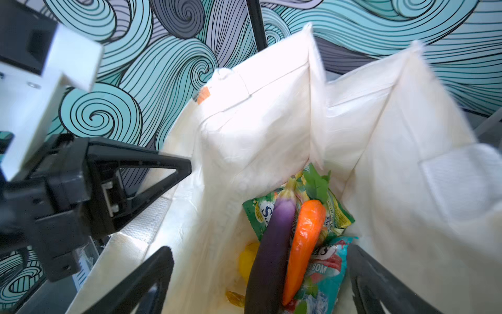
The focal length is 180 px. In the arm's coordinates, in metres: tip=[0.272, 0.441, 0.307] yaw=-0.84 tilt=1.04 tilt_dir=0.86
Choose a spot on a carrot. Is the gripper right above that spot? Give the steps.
Carrot: at (312, 213)
Spot straight below the gripper: (286, 264)
Offset right in the image ≈ 0.046 m
Offset up in the image ≈ 0.061 m
Image right, in the arm's axes = (cos(yaw), sin(yaw)) = (cos(-0.84), sin(-0.84)) = (0.667, -0.745)
Image up, in the arm's axes = (-sin(yaw), cos(yaw)) = (0.745, 0.667)
Move = offset right × image right + offset up × image up = 0.046 × (0.667, -0.745) + 0.061 × (0.745, 0.667) = (0.076, 0.006) m
New position = tip + move = (0.272, 0.441) + (0.076, 0.006) = (0.348, 0.447) m
Distance to move = √(0.076² + 0.006²) = 0.076 m
Lined up (within 0.02 m)? 0.076 ≥ 0.02, so no
